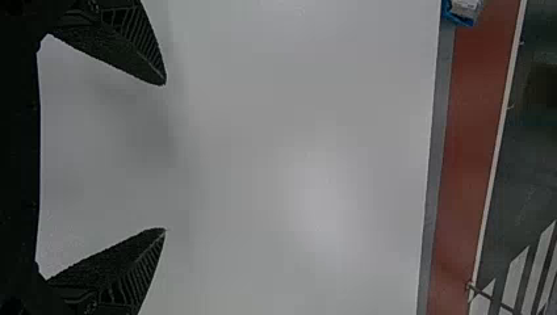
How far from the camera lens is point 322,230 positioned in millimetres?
350

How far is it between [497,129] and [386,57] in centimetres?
272.4

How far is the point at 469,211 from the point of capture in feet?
8.120

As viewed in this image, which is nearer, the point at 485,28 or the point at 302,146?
the point at 302,146

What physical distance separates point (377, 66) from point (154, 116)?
0.778 feet

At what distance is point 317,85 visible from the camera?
11.78 inches

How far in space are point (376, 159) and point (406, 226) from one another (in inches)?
5.27

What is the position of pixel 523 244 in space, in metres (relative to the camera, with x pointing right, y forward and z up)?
(3.089, 3.554, -1.118)

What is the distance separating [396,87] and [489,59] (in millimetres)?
2306

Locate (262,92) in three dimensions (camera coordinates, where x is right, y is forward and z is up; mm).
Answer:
(-16, 280, 63)

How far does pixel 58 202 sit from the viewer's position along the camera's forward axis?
0.252 metres

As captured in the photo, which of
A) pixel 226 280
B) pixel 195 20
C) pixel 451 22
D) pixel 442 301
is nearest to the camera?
pixel 195 20

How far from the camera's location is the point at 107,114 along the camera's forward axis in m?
0.251

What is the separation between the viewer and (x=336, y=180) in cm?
33.5

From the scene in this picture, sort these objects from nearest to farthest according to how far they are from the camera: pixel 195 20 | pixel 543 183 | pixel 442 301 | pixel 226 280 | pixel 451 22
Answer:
pixel 195 20
pixel 226 280
pixel 451 22
pixel 442 301
pixel 543 183

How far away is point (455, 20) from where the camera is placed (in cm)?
161.0

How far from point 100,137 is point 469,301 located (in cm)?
382.0

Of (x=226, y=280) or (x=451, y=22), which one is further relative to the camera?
(x=451, y=22)

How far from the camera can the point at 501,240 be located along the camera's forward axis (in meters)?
3.082

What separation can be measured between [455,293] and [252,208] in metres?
3.204

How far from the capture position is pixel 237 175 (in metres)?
0.297

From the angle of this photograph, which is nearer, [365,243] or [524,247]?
[365,243]

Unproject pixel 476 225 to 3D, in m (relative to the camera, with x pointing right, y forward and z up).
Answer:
(1.838, 2.622, -0.641)
